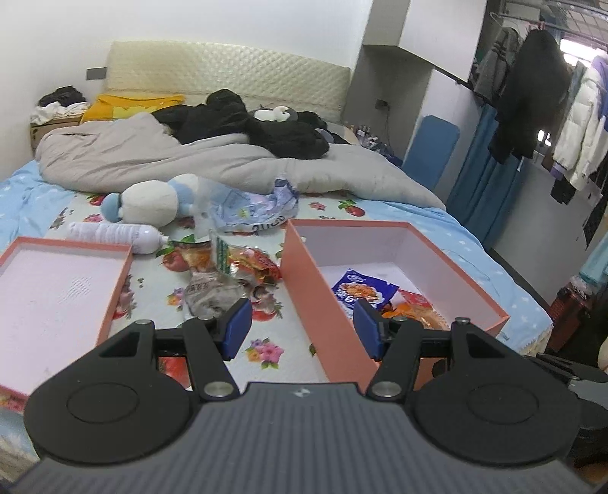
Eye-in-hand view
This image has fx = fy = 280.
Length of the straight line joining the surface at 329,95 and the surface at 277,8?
About 0.82 m, straight-line.
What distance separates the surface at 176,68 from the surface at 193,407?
Just about 2.10 m.
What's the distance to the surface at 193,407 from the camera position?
Roughly 0.05 m.
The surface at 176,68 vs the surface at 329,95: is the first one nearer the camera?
Yes
